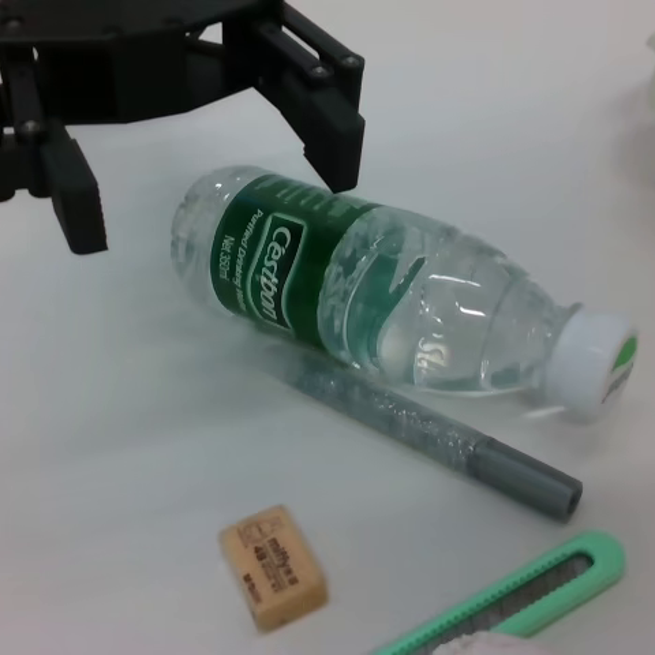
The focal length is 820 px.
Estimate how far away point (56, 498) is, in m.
0.29
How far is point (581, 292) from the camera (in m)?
0.34
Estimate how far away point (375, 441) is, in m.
0.29
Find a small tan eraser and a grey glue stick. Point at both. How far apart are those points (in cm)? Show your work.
Small tan eraser: at (272, 568), depth ≈ 23.9 cm
Grey glue stick: at (431, 430), depth ≈ 27.2 cm
Gap in the image plane ≈ 6.2 cm
Depth gap = 27.2 - 23.9 = 3.3 cm
Straight-line distance = √(gap in the image plane² + depth gap²) = √(6.2² + 3.3²) = 7.0 cm
